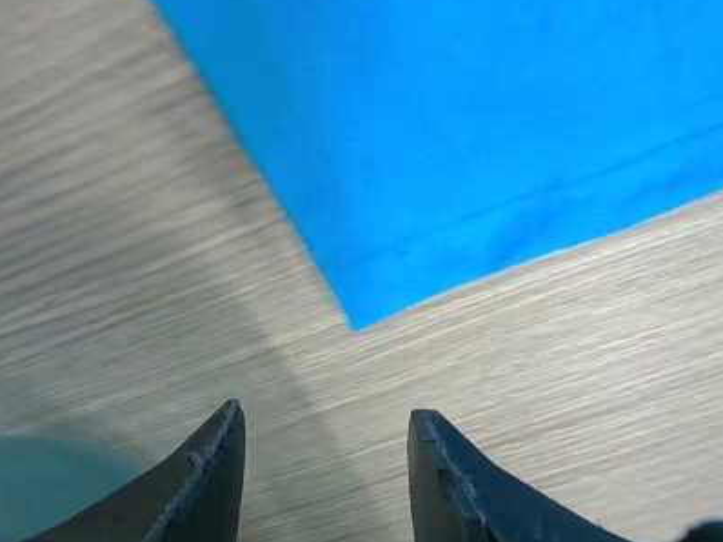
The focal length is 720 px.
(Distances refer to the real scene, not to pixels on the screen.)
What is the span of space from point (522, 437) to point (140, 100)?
15.2cm

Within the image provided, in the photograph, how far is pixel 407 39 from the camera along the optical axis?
0.147 m

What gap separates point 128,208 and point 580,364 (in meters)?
0.132

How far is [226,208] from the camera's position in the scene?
168 mm

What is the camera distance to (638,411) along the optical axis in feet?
0.730

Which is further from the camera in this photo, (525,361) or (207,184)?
(525,361)

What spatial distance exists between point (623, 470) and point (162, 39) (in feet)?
0.646

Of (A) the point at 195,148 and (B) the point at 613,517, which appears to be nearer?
(A) the point at 195,148

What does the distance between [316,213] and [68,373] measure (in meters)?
0.087

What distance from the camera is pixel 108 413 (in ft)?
0.675

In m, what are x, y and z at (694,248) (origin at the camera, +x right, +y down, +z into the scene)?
(0.086, -0.006, 0.186)

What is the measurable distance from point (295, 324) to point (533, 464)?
0.101m

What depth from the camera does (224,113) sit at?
15.2 centimetres

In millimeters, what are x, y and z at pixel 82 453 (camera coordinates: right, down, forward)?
(-87, 57, 215)

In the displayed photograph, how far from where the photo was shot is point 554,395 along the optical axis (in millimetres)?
215

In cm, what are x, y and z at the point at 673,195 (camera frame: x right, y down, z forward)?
(7.3, -1.7, 17.0)

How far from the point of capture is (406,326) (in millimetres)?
194

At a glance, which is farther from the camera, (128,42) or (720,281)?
(720,281)

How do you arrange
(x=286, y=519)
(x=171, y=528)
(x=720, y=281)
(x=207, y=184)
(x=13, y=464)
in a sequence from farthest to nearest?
1. (x=286, y=519)
2. (x=13, y=464)
3. (x=720, y=281)
4. (x=207, y=184)
5. (x=171, y=528)

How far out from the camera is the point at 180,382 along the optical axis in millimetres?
201

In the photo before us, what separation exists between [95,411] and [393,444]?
9.1 centimetres

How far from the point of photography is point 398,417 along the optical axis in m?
0.216

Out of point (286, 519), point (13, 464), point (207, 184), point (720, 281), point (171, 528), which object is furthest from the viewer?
point (286, 519)
